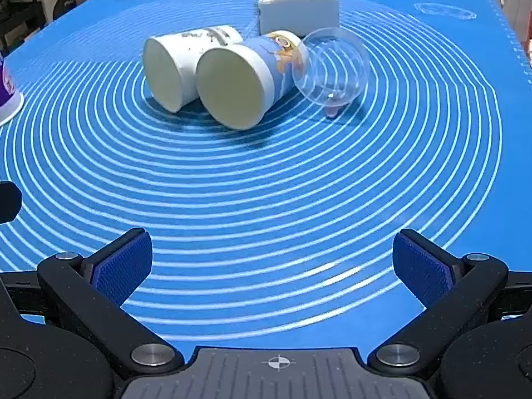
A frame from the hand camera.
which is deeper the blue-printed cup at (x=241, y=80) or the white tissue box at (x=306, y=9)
The white tissue box.
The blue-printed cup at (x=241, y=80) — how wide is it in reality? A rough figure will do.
About 3 inches across.
